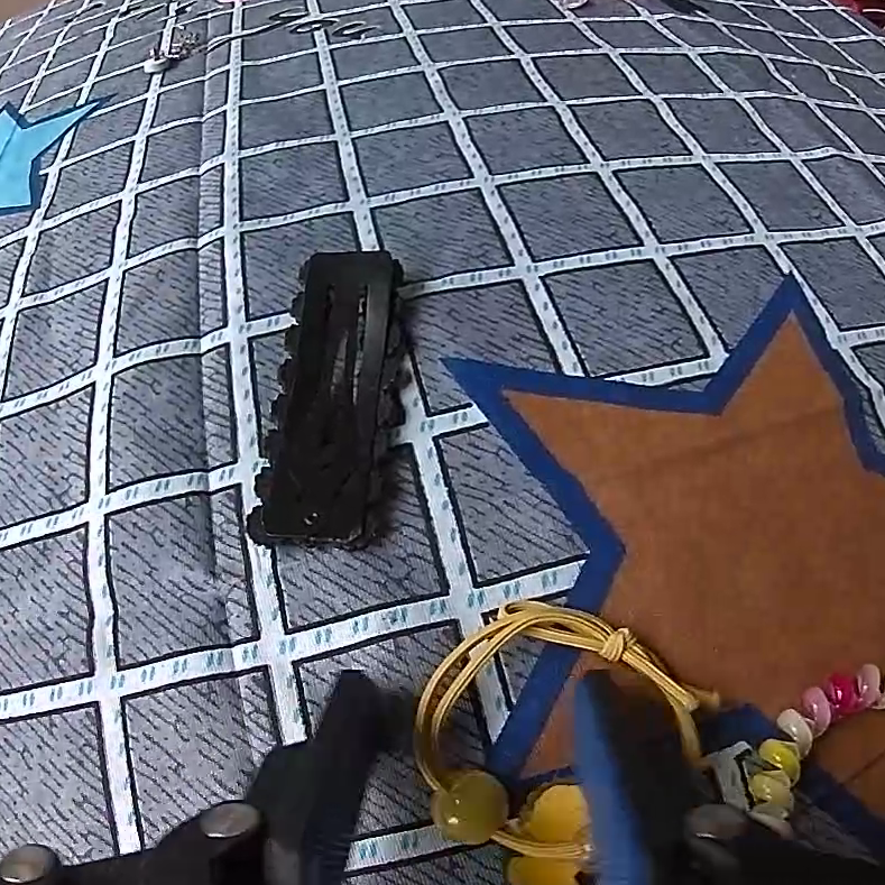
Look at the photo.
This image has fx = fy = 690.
[request] If the orange star is struck on the side facing away from the black clip card at (x=339, y=396), which way does it get knocked from the camera's view, left or right?
Options: right | left
[reply] left
[request] After flipping this image so top swaps with bottom, is the orange star on the right or left?
Options: left | right
[reply] right
